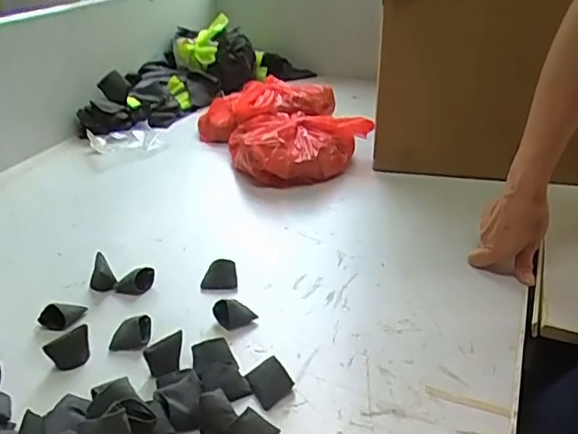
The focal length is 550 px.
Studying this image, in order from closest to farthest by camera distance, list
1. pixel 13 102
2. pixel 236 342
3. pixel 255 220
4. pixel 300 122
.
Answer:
1. pixel 236 342
2. pixel 255 220
3. pixel 300 122
4. pixel 13 102

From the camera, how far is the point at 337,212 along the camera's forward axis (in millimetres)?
808

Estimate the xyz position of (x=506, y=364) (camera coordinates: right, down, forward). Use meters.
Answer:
(0.216, 0.146, 0.545)

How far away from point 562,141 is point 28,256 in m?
0.689

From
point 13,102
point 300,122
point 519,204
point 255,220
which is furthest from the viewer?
point 13,102

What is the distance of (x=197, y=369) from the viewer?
0.535 meters

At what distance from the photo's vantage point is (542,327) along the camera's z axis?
1.952 ft

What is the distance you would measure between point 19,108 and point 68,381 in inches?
27.40

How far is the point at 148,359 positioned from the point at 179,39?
3.159 ft

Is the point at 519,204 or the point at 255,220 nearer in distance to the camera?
the point at 519,204

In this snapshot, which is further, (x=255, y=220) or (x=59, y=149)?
(x=59, y=149)

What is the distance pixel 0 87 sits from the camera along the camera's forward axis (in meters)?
1.032

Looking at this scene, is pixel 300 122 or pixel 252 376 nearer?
pixel 252 376

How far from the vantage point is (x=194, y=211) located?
2.696ft

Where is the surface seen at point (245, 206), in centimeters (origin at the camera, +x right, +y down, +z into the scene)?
(-6.8, -1.6, 85.2)

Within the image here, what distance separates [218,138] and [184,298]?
48.3cm

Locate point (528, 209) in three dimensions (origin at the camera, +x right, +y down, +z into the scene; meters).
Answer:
(0.280, -0.009, 0.643)

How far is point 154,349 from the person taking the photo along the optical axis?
533 millimetres

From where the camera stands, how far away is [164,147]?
1.048 meters

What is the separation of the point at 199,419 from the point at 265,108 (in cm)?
64.3

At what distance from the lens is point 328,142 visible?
2.927ft

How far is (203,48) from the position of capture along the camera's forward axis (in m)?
1.237

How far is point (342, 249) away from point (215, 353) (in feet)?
0.826
